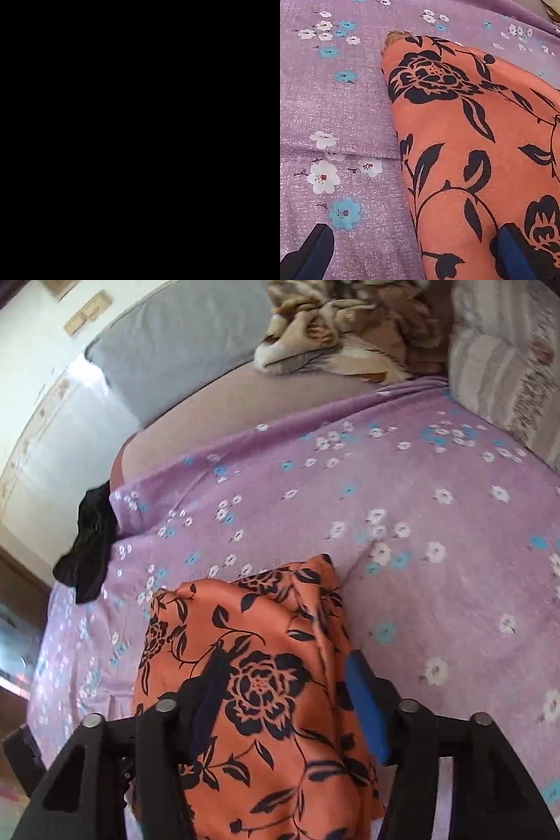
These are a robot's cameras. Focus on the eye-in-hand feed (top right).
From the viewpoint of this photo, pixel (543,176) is 14.4 centimeters away.
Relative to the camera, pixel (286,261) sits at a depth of 7.3 centimeters.
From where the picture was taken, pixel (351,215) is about 15.0 centimeters away.
